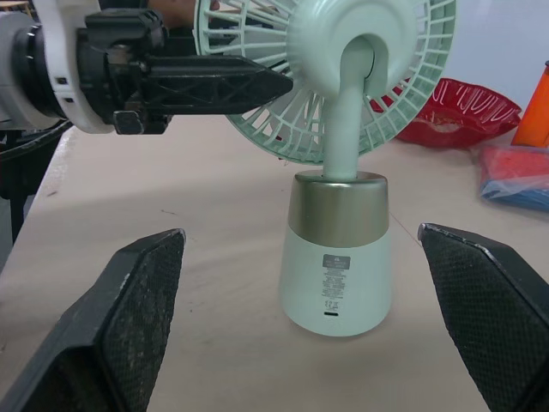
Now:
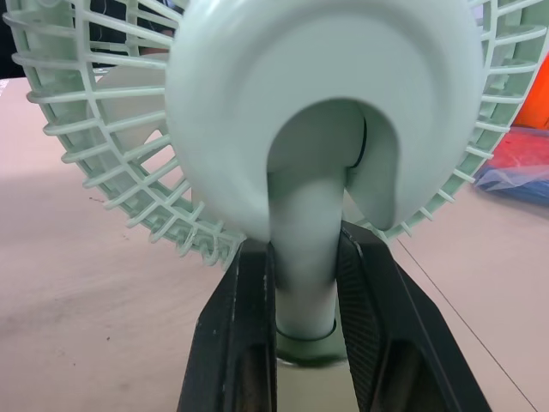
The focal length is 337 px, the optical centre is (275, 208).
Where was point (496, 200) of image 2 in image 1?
[498, 207]
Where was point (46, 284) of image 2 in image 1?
hidden
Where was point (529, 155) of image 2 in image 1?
[526, 168]
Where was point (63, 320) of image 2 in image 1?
hidden
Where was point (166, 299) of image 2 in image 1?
[231, 284]
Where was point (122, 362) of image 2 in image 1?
[203, 327]
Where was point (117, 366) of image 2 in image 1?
[199, 329]
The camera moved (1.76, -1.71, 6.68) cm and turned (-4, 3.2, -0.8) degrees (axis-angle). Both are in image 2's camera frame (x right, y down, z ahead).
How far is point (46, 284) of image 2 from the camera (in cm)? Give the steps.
In image 1: hidden, so can't triangulate
Depth by eye: about 23.2 cm
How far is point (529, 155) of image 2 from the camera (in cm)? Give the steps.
In image 1: (526, 168)
Lens distortion: small
Without the rotation = (526, 168) rotated by (4, -3.2, 0.8) degrees = (501, 149)
Disparity in x = 501 - 529 = -28 px
Pixels from centre = 501 - 275 = 226 px
Depth = (focal length * move right - pixels from centre * move ahead) / disparity = (337 * 1.76 - 226 * 6.68) / (-28) = (593.12 - 1509.68) / (-28) = -916.56 / (-28) = 32.7 cm
